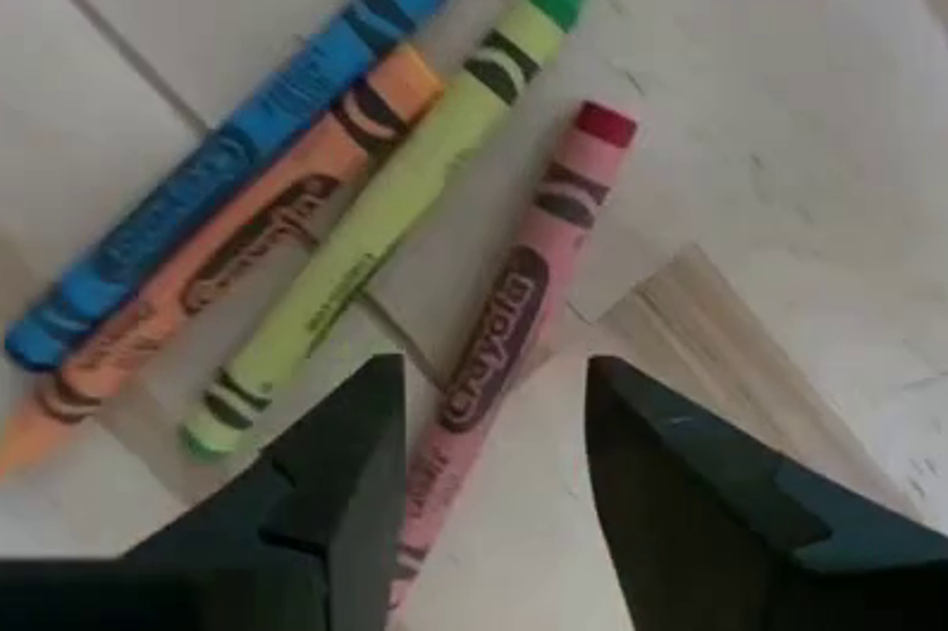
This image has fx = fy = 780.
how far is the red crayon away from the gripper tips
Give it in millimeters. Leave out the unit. 11
